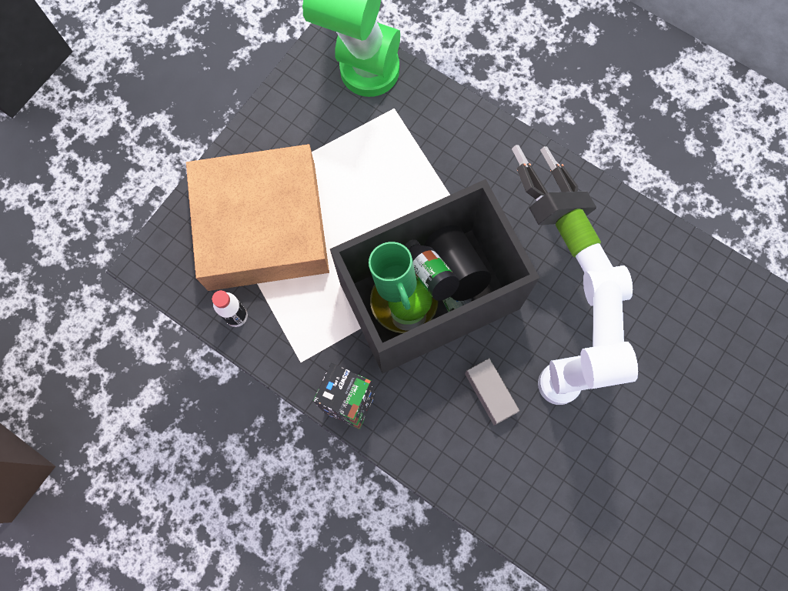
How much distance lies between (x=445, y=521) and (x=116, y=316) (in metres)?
1.215

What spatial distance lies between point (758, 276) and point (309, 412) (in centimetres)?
92.5

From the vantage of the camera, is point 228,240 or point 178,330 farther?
point 178,330

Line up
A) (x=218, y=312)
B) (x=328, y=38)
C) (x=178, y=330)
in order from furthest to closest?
(x=178, y=330), (x=328, y=38), (x=218, y=312)

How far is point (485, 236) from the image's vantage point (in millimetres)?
1437

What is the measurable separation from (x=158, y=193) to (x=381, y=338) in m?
1.361

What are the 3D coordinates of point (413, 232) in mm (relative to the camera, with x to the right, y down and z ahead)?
(36, -114, 1370)

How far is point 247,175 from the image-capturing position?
4.794 ft

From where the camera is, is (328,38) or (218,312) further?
(328,38)

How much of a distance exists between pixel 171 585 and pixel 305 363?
44.46 inches

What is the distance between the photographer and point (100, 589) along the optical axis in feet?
7.190

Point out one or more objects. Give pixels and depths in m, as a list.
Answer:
- bottle [229, 308]: 1.377 m

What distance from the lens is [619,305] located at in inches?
47.22

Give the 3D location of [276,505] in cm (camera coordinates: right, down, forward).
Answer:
(-35.1, 62.8, 224.7)

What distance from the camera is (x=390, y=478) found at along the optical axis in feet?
7.425

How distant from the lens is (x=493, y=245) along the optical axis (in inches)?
55.62

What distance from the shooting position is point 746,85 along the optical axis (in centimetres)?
259.0

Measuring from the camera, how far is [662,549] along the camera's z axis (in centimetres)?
136.2
